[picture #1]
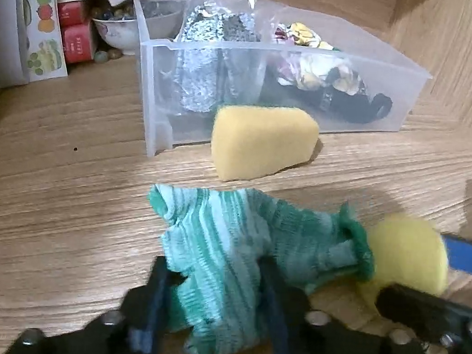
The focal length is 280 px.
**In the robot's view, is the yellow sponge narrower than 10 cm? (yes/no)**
Yes

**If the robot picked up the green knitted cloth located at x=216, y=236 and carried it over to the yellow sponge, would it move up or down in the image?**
Up

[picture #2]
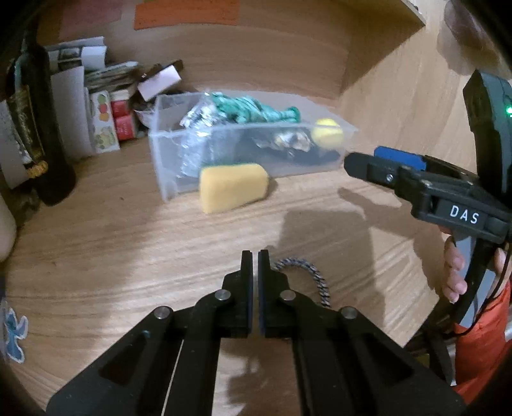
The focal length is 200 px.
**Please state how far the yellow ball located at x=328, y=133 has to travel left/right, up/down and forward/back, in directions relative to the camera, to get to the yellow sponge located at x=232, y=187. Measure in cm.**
Left 11.0 cm; down 7.2 cm; back 3.9 cm

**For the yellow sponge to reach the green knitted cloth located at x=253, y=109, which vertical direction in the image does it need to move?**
Up

